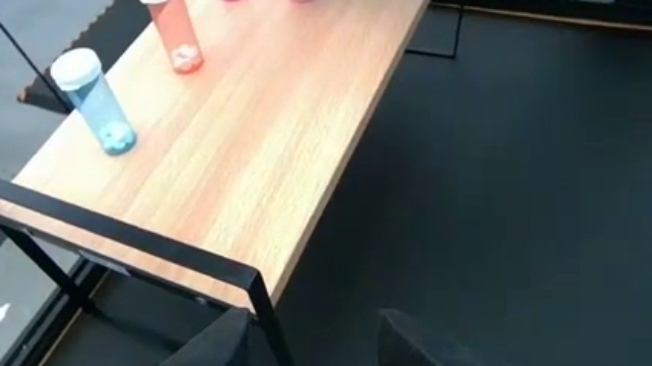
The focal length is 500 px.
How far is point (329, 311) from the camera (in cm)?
39.5
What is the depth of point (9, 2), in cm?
260.7
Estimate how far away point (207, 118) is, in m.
0.319
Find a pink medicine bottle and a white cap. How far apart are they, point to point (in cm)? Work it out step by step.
Pink medicine bottle: at (184, 45), depth ≈ 33.2 cm
White cap: at (74, 69), depth ≈ 27.1 cm
Offset in the image plane ≈ 6.4 cm
Depth offset = 33.2 - 27.1 = 6.1 cm
Distance = √(offset in the image plane² + depth offset²) = √(6.4² + 6.1²) = 8.8 cm
